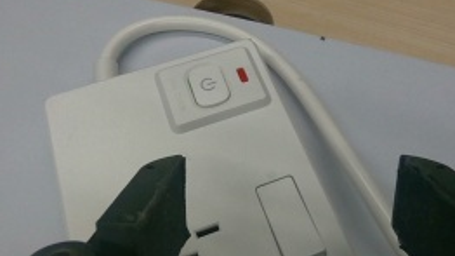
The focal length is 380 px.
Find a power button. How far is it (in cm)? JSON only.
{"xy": [207, 82], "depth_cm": 14.3}
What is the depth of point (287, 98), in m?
0.172
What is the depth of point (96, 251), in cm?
6.7
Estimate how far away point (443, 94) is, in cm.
17.6
